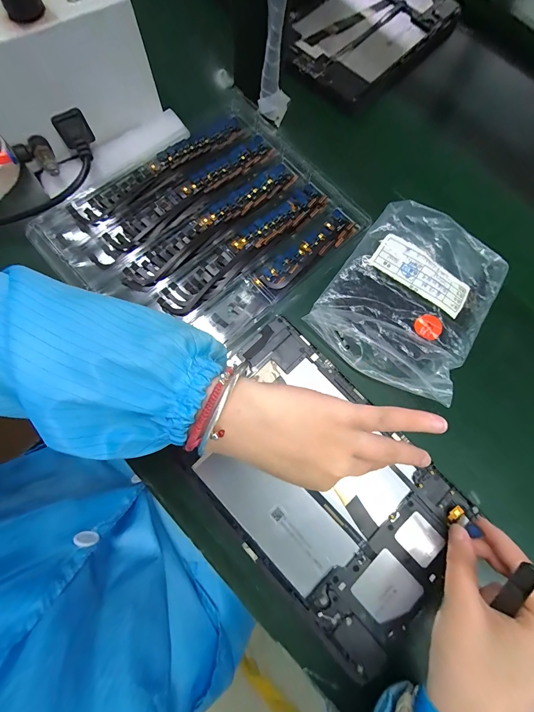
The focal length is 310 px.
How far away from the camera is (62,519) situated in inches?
9.87

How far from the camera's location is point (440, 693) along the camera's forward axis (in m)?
0.183

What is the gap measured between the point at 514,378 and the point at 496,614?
201mm

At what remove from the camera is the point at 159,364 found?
0.518ft

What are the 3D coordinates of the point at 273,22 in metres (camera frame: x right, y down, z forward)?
(0.006, -0.278, 0.256)

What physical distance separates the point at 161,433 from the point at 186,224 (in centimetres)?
22.4

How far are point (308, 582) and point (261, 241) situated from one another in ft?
0.973

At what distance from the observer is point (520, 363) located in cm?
30.0

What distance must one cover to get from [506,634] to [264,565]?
152 mm

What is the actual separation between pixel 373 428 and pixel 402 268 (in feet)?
0.615

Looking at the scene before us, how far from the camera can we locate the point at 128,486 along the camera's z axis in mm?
326

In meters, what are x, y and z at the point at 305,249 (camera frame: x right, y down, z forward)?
(0.040, -0.109, 0.315)

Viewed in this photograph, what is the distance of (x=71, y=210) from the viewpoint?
299 mm

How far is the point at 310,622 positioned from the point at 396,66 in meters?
0.567

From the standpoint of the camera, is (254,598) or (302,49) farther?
(302,49)

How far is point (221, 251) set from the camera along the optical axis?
0.302m

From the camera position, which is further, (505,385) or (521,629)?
(505,385)

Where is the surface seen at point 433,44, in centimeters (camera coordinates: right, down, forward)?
(20.3, -38.0, 37.5)

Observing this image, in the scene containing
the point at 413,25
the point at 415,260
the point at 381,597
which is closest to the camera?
the point at 381,597

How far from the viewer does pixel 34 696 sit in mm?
163

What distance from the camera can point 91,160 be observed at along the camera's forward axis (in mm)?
304

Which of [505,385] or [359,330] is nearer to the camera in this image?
[359,330]

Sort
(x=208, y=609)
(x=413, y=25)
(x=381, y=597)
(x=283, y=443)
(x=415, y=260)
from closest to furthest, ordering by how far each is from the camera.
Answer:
(x=283, y=443)
(x=381, y=597)
(x=415, y=260)
(x=208, y=609)
(x=413, y=25)
